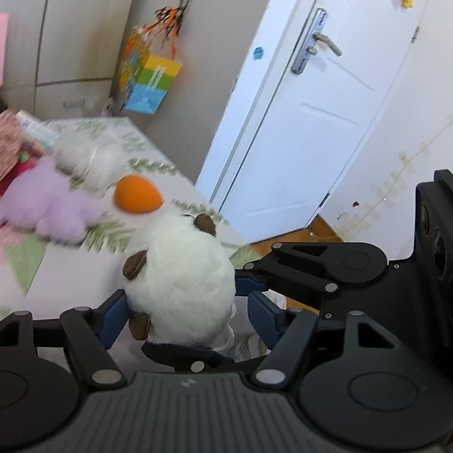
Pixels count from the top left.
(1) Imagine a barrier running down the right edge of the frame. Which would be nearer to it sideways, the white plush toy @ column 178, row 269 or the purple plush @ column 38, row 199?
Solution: the white plush toy
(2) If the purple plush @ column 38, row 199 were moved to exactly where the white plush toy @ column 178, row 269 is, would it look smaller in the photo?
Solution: no
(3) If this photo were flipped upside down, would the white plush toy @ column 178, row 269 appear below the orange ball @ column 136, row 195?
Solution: no
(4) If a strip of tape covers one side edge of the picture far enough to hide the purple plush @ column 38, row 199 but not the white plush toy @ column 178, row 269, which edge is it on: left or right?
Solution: left
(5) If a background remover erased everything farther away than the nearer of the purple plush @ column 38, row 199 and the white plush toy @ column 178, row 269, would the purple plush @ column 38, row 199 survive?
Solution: no
